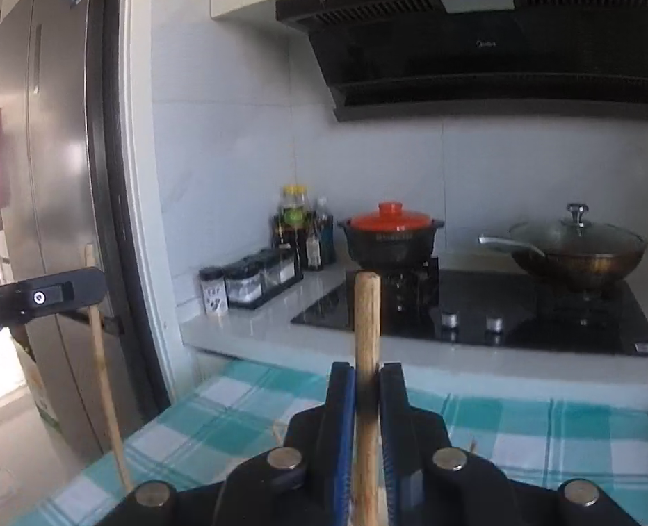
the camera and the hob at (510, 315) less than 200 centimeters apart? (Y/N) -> Y
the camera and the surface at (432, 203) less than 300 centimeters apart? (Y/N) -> Y
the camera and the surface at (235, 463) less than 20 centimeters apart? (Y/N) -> N
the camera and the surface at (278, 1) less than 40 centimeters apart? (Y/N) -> N
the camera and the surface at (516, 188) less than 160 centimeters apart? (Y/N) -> Y
